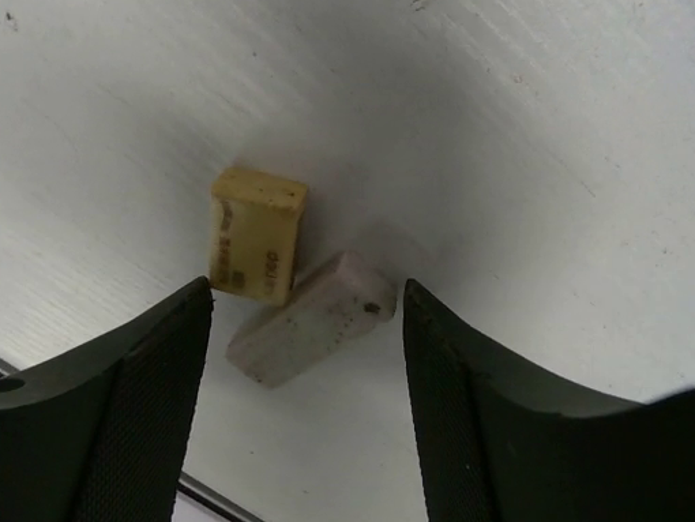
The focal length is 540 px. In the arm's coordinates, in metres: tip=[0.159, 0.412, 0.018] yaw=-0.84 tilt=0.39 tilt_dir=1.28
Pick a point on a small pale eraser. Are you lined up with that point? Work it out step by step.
Small pale eraser: pixel (345, 299)
Where the gripper would land: (306, 292)
Gap right in the image ~ 0.013 m
Gap up in the image ~ 0.004 m
Image right, in the arm's axes = (cos(yaw), sin(yaw)) = (cos(-0.84), sin(-0.84)) = (0.667, -0.745)
Image up, in the arm's axes = (-sin(yaw), cos(yaw)) = (0.745, 0.667)
Move = gap right * image right + gap up * image up = 0.013 * (0.667, -0.745) + 0.004 * (0.745, 0.667) = (0.012, -0.007) m
New position = tip + move = (0.159, 0.412) + (0.012, -0.007) = (0.171, 0.405) m
Distance to move = sqrt(0.012**2 + (-0.007)**2) = 0.014 m
Lined up (within 0.02 m)? 0.014 < 0.02, so yes
